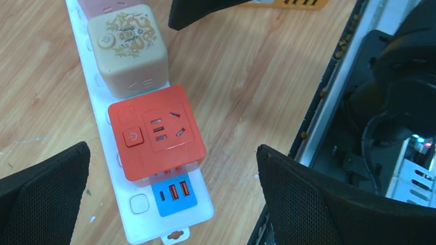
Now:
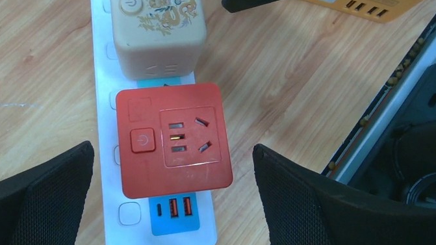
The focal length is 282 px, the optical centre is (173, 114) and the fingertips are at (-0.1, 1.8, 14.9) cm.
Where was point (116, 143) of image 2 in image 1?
[116, 149]
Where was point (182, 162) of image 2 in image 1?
[165, 146]
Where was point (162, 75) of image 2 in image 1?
[143, 89]
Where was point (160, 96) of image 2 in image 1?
[140, 102]
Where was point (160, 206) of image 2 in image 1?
[163, 193]
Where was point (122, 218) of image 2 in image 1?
[134, 208]
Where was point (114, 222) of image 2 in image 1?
[127, 213]
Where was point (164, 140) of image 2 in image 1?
[148, 133]
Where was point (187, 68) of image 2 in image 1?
[161, 80]
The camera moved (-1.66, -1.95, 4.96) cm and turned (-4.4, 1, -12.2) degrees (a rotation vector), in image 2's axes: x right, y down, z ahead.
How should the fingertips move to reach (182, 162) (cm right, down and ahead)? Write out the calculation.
In image 1: (165, 146)
Lens distortion: small
Corrected for the turn = (165, 146) rotated by (4.4, -1, 12.2) degrees = (156, 121)
Parallax in y = 121 - 162 = -41 px
Pixels from centre = 121 - 114 = 7 px
Depth = (focal length * move down - pixels from centre * move ahead) / parallax = (282 * (-1.95) - 7 * 4.96) / (-41) = (-549.9 - 34.72) / (-41) = -584.62 / (-41) = 14.3 cm
Right of the camera = (x - centre x) * depth / focal length = (182 - 173) * 14.3 / 282 = 0.5 cm
Down from the camera = (y - centre y) * depth / focal length = (162 - 114) * 14.3 / 282 = 2.4 cm
From the fingertips = (right, down, depth) - fingertips = (0.5, 2.4, 14.3) - (-0.1, 1.8, 14.9) = (0.6, 0.6, -0.6) cm
Would closing now pinch that exact spot? yes
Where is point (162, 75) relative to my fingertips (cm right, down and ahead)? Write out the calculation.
In image 1: (143, 89)
Lens distortion: small
Corrected for the turn = (143, 89) rotated by (4.4, -1, 12.2) degrees = (146, 61)
Parallax in x = 146 - 162 = -16 px
Pixels from centre = 146 - 173 = -27 px
Depth = (focal length * move right - pixels from centre * move ahead) / parallax = (282 * (-1.66) - (-27) * 4.96) / (-16) = (-468.12 - (-133.92)) / (-16) = -334.2 / (-16) = 20.9 cm
Right of the camera = (x - centre x) * depth / focal length = (162 - 173) * 20.9 / 282 = -0.8 cm
Down from the camera = (y - centre y) * depth / focal length = (75 - 114) * 20.9 / 282 = -2.9 cm
From the fingertips = (right, down, depth) - fingertips = (-0.8, -2.9, 20.9) - (-0.1, 1.8, 14.9) = (-0.7, -4.7, 6.0) cm
Would closing now pinch that exact spot? no
